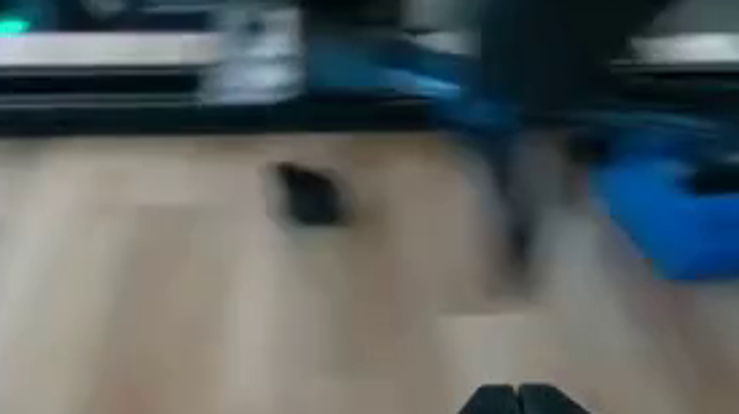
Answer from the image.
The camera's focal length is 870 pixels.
### How far is point <114, 248> from where the picture was taken?
1: 12.1 inches 2: 18.7 inches
2

### Which of these two is further from the camera: point <76, 60>, point <396, 329>?
1: point <396, 329> 2: point <76, 60>
2

### point <399, 356> further than 10 inches from cam
1: Yes 2: No
1

### Tell me how far it is between point <76, 60> and point <396, 329>.
1: 29.5 inches 2: 14.8 inches 3: 58.6 inches
2

### Estimate the distance that separates point <114, 248> and point <627, 358>.
1: 5.3 inches 2: 10.7 inches
2

### What's the z-distance of point <691, 334> from the camera?
1: 8.9 inches 2: 4.9 inches 3: 2.7 inches 4: 16.2 inches
4

### Distance from point <691, 334> to point <399, 356>?
1: 9.5 inches 2: 5.7 inches
2

